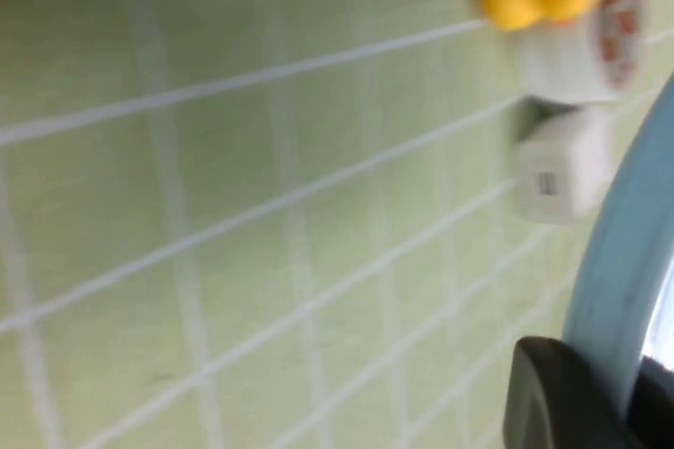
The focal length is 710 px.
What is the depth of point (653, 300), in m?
0.094
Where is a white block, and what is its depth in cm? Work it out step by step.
Location: (565, 166)
Edges: (560, 114), (569, 222)
Size in pixels = √((569 − 560)² + (222 − 114)²) = 108 px
Physical size ≈ 5.5 cm
Distance = focal length × physical size ÷ size in pixels = 710 × 5.5 ÷ 108 = 36.2 cm
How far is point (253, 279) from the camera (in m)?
0.221
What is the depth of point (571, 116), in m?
0.360
